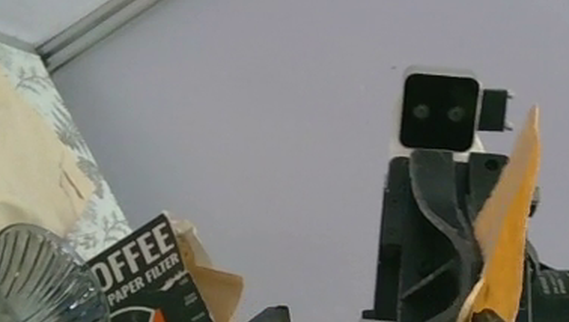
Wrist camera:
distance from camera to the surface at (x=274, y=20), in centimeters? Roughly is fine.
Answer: 88 cm
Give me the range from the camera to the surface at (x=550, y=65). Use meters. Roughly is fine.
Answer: 0.78 m
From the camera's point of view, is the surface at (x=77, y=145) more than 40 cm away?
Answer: Yes
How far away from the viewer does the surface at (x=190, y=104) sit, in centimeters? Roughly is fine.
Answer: 90 cm
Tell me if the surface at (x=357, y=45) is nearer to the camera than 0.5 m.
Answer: No
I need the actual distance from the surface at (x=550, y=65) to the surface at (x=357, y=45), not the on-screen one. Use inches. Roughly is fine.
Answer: 10 in
